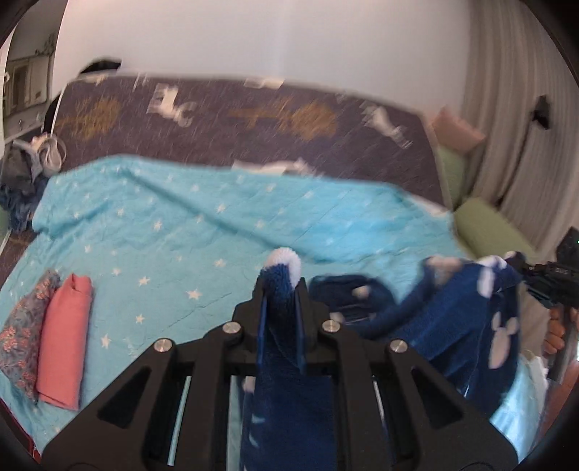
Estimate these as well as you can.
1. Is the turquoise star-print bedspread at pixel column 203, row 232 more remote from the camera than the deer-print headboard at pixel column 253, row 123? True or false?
false
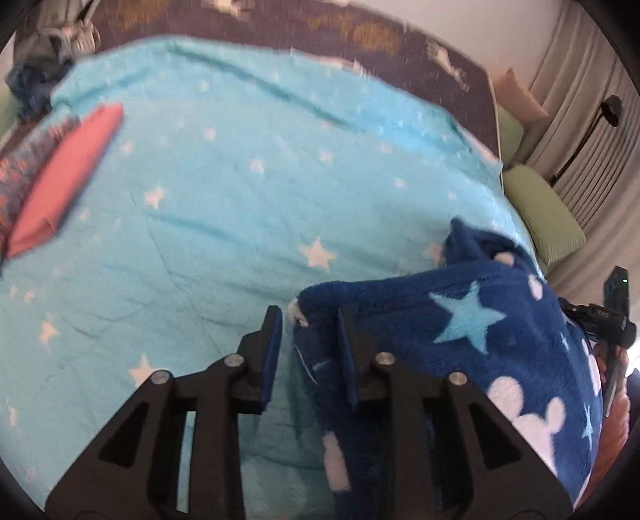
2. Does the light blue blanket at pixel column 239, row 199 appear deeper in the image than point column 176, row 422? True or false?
true
